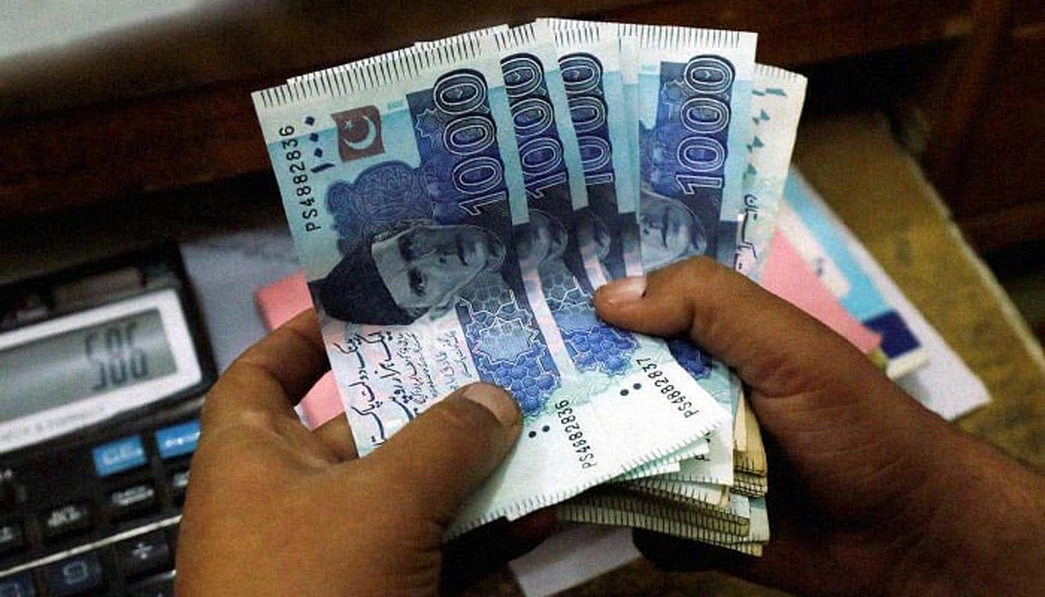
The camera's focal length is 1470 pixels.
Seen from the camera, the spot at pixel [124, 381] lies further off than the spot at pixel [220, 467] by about 8.6 cm.
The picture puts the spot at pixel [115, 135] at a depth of 48.3 cm.
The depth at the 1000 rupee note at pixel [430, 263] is 46.6 cm.
